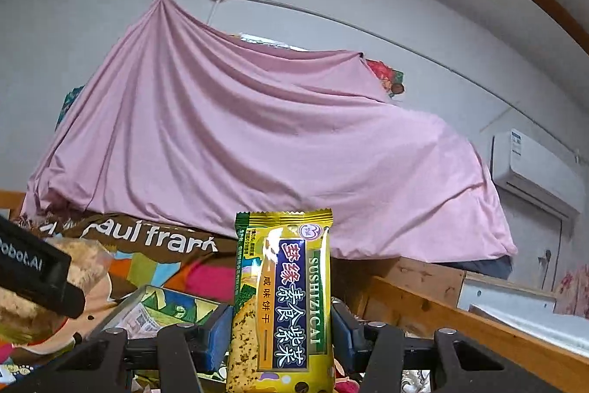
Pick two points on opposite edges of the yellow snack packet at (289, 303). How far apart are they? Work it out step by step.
Actual span ≈ 3.8 cm
Opposite edges: (234, 303), (330, 303)
Span in pixels = 330 - 234 = 96 px
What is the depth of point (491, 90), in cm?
140.6
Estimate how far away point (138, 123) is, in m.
1.01
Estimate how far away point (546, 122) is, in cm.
148.3
